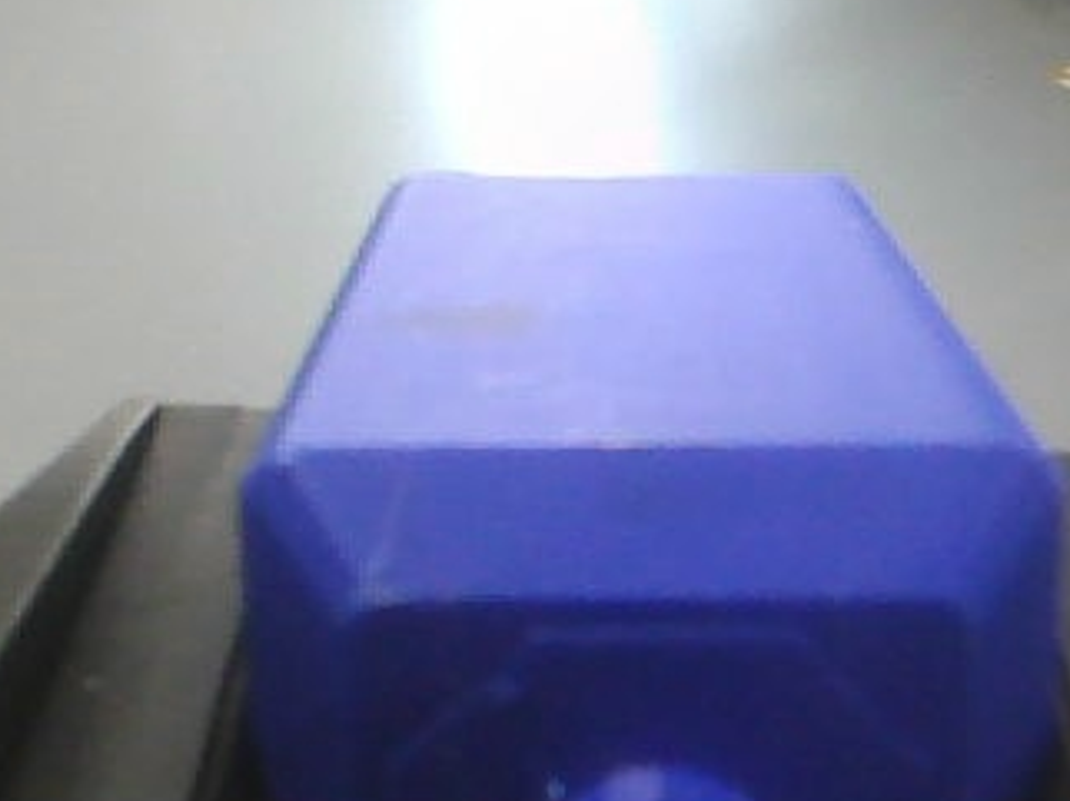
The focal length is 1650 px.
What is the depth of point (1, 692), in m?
0.080
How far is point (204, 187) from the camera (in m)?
2.216
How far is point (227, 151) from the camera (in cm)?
230.1
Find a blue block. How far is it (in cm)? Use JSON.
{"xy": [652, 523], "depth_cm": 8.1}
